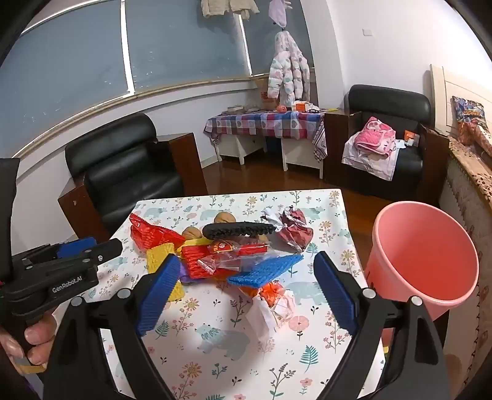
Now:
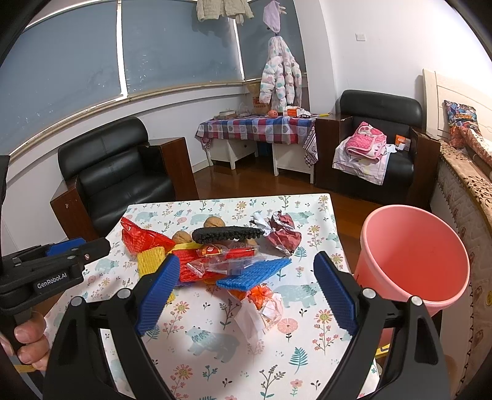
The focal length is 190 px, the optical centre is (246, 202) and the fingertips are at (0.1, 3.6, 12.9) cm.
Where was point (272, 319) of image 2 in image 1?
[284, 316]
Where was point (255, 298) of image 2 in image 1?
[267, 295]
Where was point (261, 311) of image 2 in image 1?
[273, 309]
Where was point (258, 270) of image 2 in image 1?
[269, 266]
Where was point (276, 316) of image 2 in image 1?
[288, 314]
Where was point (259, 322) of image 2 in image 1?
[271, 320]
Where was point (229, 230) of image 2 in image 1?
[241, 225]
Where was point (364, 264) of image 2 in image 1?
[375, 261]
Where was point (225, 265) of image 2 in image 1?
[237, 262]
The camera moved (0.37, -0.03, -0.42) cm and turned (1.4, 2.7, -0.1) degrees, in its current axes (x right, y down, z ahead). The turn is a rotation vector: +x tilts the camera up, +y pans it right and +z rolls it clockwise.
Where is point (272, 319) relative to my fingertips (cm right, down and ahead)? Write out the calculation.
Match in image 1: (284, 316)
Lens distortion: too large to triangulate
Depth: about 17.0 cm
Right of the camera: about 2.7 cm
Down from the camera: about 12.1 cm
Offset = (right, down, depth) - fingertips = (2.7, 12.1, 17.0) - (0.1, 3.6, 12.9) = (2.6, 8.5, 4.1) cm
Is that point where the fingertips would close? no
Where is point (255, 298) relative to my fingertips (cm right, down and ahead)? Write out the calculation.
Match in image 1: (267, 295)
Lens distortion: small
Without the rotation = (267, 295) rotated by (-1.4, -2.7, 0.1) degrees = (258, 300)
Shift in x = 258 - 255 = 3 px, too small to triangulate
Depth: about 18.0 cm
Right of the camera: about 0.9 cm
Down from the camera: about 10.0 cm
Offset = (right, down, depth) - fingertips = (0.9, 10.0, 18.0) - (0.1, 3.6, 12.9) = (0.8, 6.4, 5.1) cm
Is that point where the fingertips would close? no
